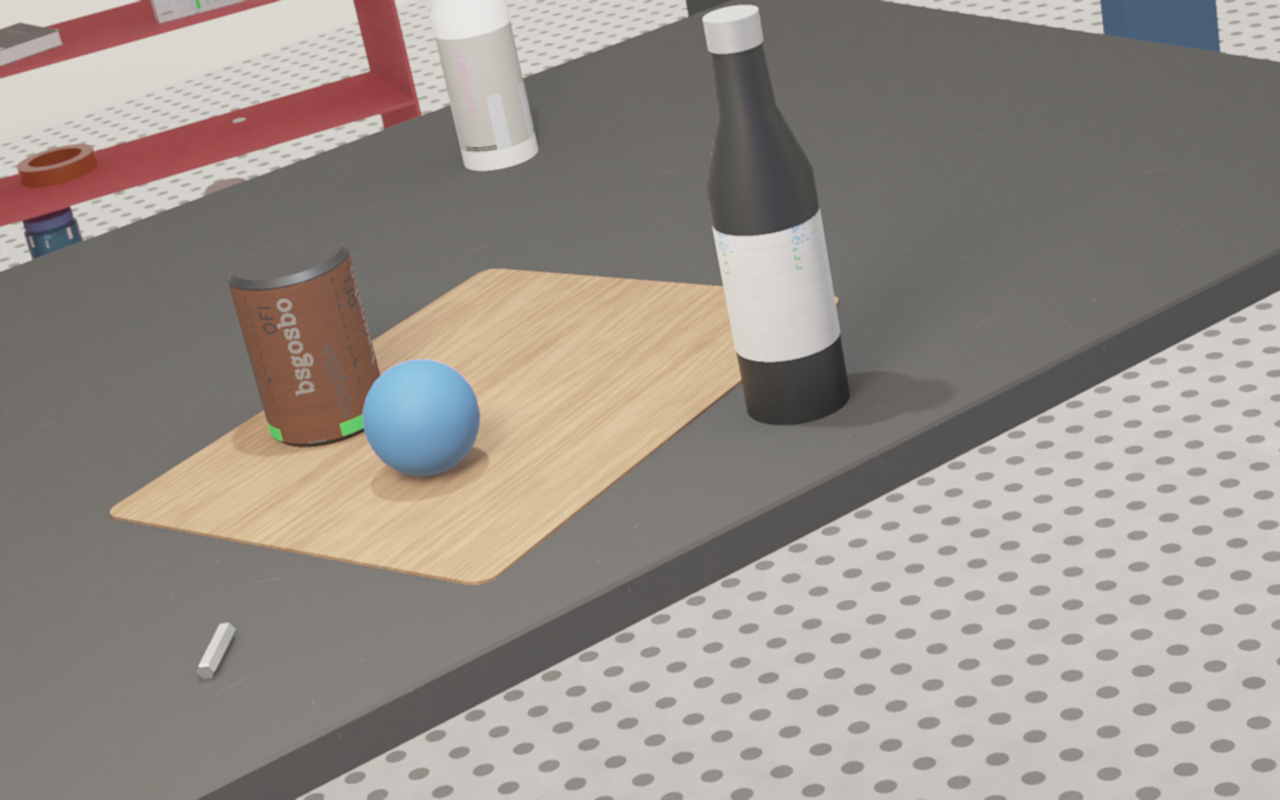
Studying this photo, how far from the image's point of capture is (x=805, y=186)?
125.0cm

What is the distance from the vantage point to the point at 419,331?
1531mm

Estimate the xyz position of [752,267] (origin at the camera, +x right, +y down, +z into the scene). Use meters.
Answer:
(0.062, -0.072, 1.259)

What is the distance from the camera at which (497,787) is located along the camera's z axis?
265.5 cm

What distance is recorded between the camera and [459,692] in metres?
1.125

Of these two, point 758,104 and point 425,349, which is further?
point 425,349

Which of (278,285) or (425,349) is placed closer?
(278,285)

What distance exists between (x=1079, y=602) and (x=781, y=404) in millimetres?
1580

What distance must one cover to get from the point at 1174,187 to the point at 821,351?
362 mm

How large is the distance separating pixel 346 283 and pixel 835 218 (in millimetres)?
383

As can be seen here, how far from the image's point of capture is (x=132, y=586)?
1.265 meters

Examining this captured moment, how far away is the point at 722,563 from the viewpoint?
3.939ft

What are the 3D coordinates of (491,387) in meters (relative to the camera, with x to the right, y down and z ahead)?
(-0.092, -0.008, 1.421)

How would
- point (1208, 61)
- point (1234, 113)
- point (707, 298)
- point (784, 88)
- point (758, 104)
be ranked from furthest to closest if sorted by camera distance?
point (784, 88), point (1208, 61), point (1234, 113), point (707, 298), point (758, 104)

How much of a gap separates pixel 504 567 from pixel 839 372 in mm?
232

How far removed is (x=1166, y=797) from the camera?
239.8cm

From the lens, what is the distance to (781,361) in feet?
4.198
